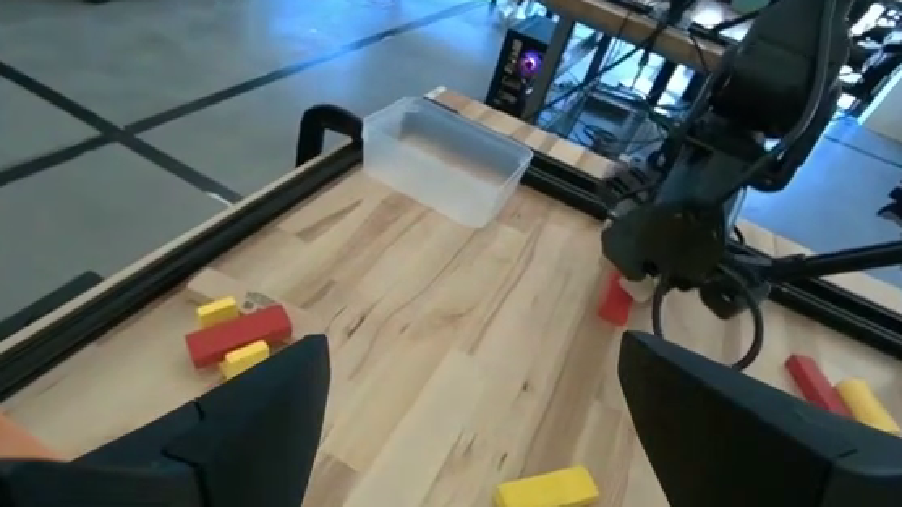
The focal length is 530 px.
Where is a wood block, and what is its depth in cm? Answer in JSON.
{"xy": [217, 311], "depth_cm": 40.8}
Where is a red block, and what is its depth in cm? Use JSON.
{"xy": [264, 324], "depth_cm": 40.9}
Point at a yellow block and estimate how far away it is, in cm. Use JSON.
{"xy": [538, 496], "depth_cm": 36.9}
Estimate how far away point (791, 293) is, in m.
0.644
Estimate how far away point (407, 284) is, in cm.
52.3
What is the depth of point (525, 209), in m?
0.676
